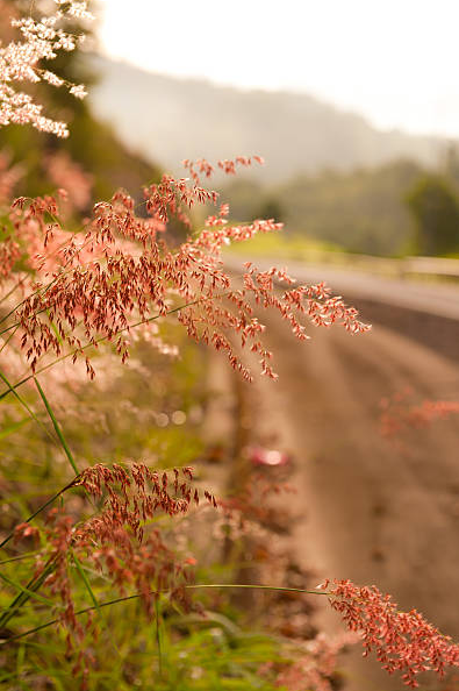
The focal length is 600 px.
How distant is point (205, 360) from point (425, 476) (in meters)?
4.38

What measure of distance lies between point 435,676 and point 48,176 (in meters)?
8.84

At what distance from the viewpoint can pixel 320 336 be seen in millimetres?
9436

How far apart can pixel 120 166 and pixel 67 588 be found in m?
23.1

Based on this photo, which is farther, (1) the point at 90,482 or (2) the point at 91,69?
(2) the point at 91,69

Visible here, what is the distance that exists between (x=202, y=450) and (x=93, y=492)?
13.2 feet

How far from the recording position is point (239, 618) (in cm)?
303

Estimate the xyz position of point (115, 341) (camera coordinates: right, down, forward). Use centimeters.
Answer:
(-25, -1, 133)

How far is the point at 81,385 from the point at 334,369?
518 cm

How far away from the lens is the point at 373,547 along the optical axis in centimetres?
365

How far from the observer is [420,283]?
16.8 m

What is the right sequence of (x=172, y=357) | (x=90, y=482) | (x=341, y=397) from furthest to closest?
(x=341, y=397), (x=172, y=357), (x=90, y=482)

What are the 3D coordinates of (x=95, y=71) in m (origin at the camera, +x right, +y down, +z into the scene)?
(-3.17, -6.49, 14.28)

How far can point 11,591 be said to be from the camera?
236 cm

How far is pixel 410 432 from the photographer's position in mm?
5066

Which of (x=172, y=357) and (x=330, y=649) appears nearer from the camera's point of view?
(x=172, y=357)

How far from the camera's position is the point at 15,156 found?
20.5 feet

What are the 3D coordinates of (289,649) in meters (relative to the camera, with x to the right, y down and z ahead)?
(0.27, 1.37, 2.70)

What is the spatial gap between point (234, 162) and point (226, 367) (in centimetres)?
672

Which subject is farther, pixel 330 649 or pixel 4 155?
pixel 4 155

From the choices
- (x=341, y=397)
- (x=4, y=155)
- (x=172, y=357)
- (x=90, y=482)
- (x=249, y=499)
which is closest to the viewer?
(x=90, y=482)

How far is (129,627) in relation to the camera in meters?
2.39

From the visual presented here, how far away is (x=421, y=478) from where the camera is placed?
4.44 metres
